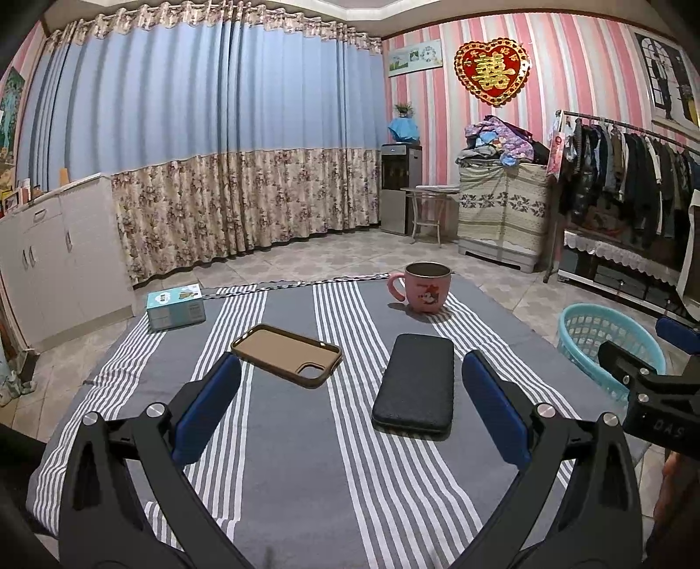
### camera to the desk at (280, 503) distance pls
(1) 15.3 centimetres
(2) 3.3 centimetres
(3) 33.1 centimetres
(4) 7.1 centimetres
1

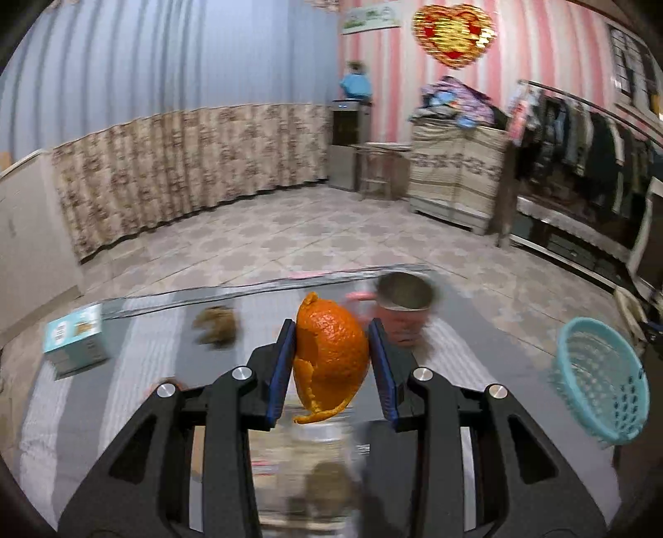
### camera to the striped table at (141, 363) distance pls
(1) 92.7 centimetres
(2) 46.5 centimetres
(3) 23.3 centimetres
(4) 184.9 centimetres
3

